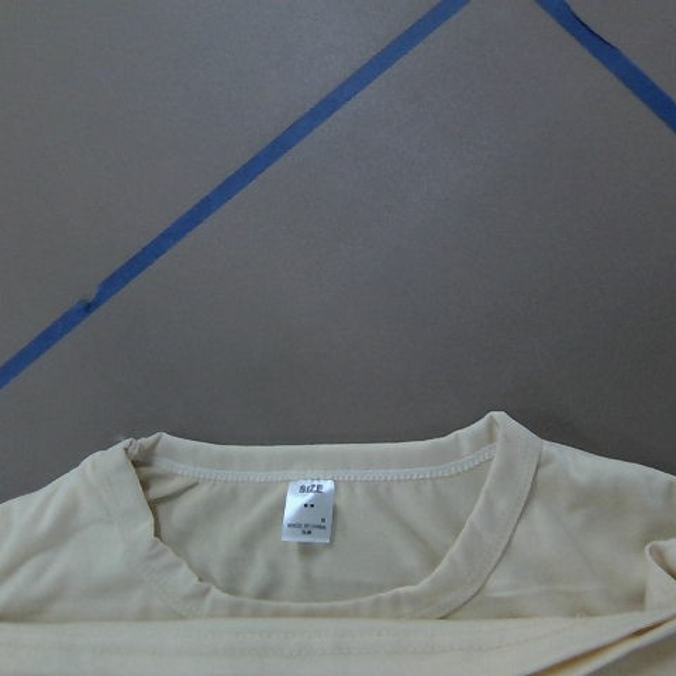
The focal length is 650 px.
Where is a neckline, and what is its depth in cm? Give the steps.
Location: (497, 437)
Endpoints: (121, 536), (522, 511)
Size in the image = sqrt((522 - 121)**2 + (536 - 511)**2) = 402 px
Actual size ~ 17.2 cm
Distance from the camera = focal length * actual size / size in the image = 650 * 17.2 / 402 = 27.8 cm
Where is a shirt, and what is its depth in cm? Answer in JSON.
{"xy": [493, 549], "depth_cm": 25.7}
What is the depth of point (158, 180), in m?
0.330
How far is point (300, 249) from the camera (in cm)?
31.0
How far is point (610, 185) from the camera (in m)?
0.288
